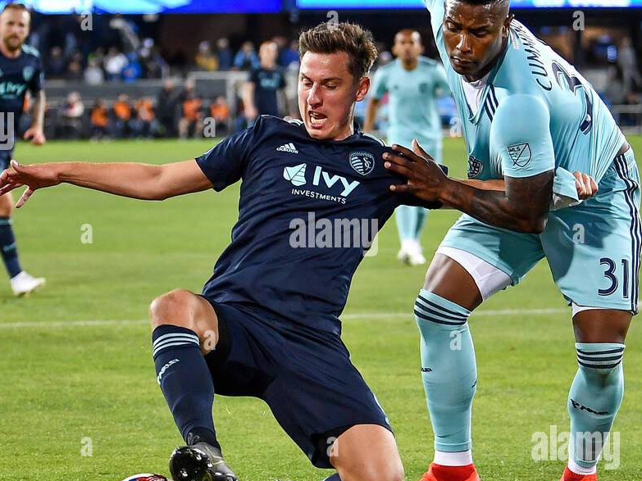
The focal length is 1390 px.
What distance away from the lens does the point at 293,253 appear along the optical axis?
16.0ft

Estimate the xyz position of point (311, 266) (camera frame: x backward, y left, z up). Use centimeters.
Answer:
(-488, 3, -9)

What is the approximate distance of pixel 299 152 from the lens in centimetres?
492

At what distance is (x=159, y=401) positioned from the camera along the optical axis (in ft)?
23.9

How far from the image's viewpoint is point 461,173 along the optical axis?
22.3 m

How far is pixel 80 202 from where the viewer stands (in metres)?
21.6

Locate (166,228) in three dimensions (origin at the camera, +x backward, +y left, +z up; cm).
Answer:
(-1750, 195, 15)

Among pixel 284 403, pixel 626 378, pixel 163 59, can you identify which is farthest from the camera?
pixel 163 59

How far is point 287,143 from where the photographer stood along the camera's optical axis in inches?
194

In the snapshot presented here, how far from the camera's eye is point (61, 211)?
65.4ft

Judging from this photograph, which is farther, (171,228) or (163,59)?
(163,59)

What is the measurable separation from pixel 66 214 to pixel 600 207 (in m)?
14.9

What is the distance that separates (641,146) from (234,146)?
31.0 m

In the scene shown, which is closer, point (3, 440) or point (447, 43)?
point (447, 43)

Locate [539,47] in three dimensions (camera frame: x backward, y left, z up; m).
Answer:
(-5.19, -0.82, 0.72)

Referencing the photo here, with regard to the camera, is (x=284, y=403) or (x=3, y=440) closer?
(x=284, y=403)

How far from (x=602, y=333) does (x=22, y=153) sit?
23.5 m

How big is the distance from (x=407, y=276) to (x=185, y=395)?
841cm

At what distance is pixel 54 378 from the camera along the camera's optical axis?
25.7ft

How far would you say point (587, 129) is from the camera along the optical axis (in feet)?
16.9

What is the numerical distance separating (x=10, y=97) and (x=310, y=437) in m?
7.92

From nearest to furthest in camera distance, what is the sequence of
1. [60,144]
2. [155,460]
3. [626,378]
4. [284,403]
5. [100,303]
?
[284,403] < [155,460] < [626,378] < [100,303] < [60,144]

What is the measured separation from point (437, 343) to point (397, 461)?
745 mm
